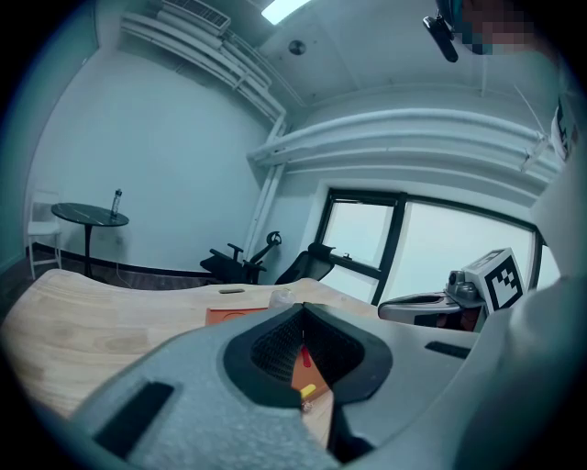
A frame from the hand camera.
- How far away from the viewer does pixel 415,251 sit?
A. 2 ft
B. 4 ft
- B. 4 ft
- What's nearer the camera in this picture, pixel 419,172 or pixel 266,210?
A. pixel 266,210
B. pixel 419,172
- B. pixel 419,172
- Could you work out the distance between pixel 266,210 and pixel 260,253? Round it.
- 2 ft
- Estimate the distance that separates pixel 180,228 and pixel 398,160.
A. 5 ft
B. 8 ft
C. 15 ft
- B. 8 ft
